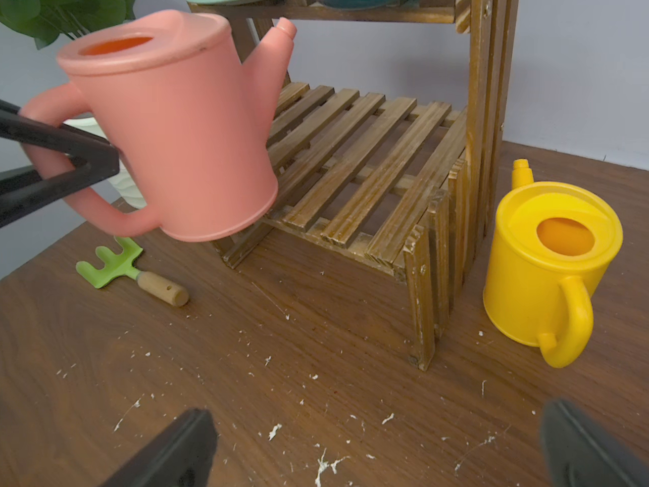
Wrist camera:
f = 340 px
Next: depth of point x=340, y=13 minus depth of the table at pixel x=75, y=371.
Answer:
-20.4 cm
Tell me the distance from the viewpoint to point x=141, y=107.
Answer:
20.4 cm
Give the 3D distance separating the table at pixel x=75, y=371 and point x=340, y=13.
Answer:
47.2 cm
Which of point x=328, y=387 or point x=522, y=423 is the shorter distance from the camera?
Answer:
point x=522, y=423
